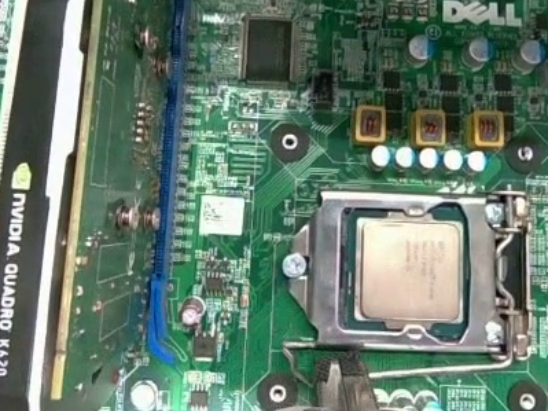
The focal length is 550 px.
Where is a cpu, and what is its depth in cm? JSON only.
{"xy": [411, 270], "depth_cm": 16.2}
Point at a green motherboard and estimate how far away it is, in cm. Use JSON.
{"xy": [268, 157], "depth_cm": 17.0}
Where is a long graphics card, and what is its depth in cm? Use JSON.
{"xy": [35, 226], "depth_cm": 9.5}
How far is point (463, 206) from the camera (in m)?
0.166
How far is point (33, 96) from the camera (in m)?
0.099
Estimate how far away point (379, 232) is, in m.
0.163
